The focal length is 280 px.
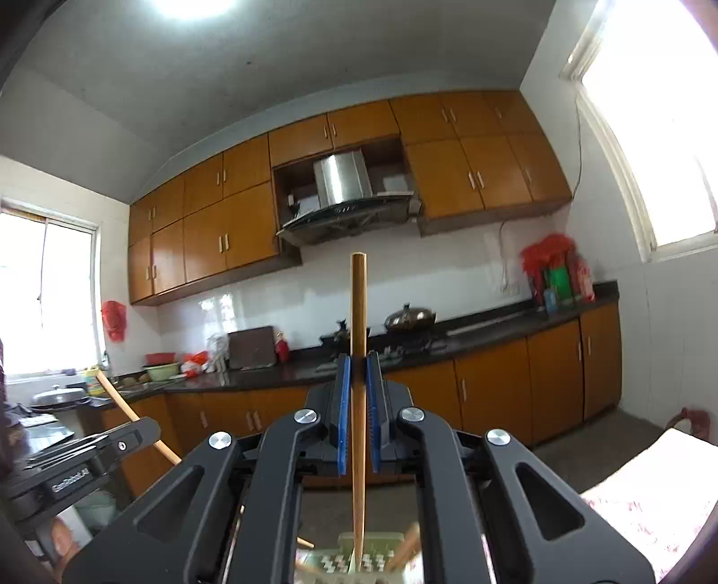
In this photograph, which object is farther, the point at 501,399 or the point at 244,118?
the point at 244,118

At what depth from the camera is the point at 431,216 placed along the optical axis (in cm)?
155.9

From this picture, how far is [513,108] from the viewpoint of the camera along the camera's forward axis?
1.516 m

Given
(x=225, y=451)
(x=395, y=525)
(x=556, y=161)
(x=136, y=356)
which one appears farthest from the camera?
(x=136, y=356)

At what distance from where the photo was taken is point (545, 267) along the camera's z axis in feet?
5.246

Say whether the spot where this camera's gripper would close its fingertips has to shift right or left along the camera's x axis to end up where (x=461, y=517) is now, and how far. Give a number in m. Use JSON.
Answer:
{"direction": "right", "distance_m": 0.020}

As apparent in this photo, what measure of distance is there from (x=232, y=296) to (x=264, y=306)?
0.322 meters

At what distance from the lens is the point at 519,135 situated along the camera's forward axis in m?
1.500

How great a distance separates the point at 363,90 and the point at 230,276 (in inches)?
68.46

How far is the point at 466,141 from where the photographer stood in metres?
1.551

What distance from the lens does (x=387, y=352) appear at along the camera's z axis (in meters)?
1.496

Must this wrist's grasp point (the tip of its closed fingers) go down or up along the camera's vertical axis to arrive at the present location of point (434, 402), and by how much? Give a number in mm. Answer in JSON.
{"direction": "down", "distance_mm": 522}

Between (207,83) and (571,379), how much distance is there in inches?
116.66

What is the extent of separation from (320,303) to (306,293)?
13.3cm

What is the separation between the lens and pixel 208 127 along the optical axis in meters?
1.746

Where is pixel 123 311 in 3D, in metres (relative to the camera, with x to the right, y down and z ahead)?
(-1.984, 0.166, 1.713)

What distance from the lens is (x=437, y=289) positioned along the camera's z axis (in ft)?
6.202

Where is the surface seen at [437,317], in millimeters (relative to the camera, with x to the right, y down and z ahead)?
(552, 177, 1874)

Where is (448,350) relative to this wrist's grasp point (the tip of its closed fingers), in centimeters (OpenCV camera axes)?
(45.7, 25.8, 120.1)

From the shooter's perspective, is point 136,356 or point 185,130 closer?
point 185,130

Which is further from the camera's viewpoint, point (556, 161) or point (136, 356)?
point (136, 356)

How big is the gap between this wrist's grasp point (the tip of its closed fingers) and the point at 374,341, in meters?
1.659

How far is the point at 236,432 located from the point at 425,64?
2.911 m

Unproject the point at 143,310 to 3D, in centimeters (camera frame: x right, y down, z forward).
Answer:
(-204.8, 17.4, 205.4)

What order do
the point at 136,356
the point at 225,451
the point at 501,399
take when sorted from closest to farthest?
the point at 225,451 → the point at 501,399 → the point at 136,356

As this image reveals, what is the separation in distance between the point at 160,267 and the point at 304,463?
93.85 inches

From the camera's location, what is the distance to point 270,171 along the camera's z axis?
172.4 centimetres
